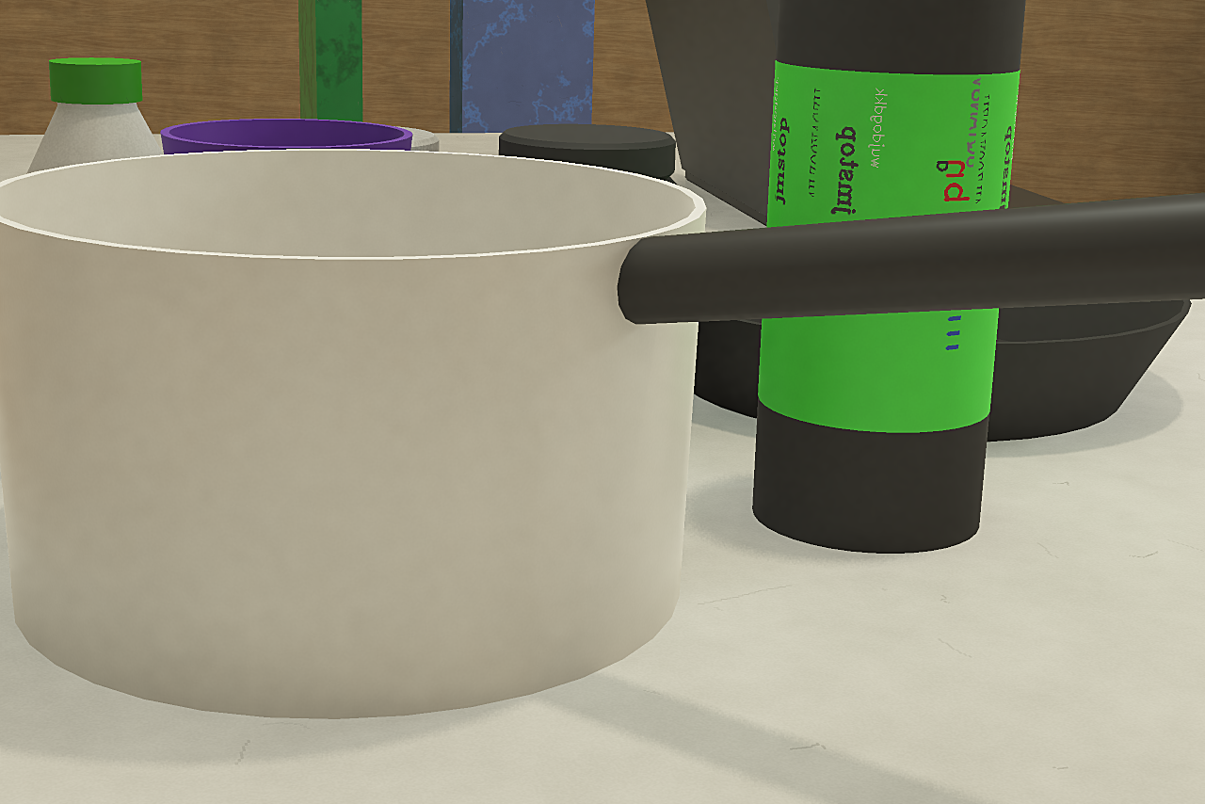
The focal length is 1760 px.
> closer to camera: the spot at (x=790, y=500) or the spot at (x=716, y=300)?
the spot at (x=716, y=300)
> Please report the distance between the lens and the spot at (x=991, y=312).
55.6 centimeters
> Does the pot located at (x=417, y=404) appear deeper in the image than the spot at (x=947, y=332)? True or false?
false
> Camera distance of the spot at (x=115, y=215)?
54.9 centimeters
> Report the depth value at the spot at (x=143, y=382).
41.5 centimeters
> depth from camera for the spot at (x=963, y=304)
38.9 centimeters
